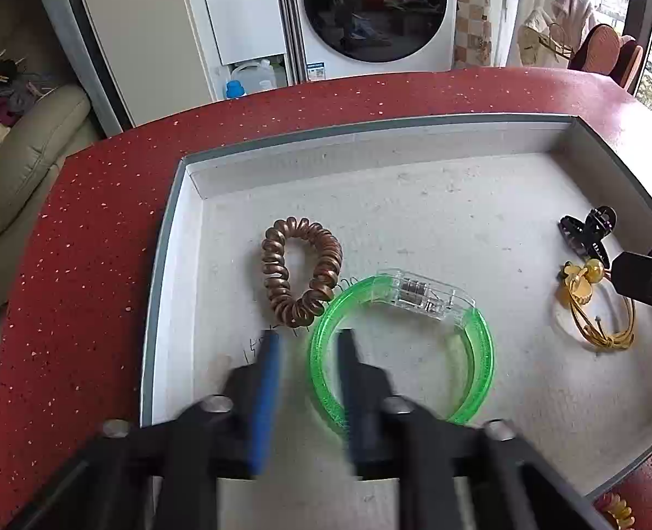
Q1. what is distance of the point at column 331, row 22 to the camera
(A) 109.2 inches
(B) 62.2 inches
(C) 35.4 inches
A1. C

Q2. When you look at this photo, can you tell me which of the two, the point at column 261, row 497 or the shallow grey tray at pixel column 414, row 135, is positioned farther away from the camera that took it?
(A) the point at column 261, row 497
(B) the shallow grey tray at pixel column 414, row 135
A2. B

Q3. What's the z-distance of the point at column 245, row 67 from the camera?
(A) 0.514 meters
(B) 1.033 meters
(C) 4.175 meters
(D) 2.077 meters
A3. B

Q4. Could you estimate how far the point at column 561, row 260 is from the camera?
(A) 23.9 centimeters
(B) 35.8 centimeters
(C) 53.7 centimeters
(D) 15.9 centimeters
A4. D

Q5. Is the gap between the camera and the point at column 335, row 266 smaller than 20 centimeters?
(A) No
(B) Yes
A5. B

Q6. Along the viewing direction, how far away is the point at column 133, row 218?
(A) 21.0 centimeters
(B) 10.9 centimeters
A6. A

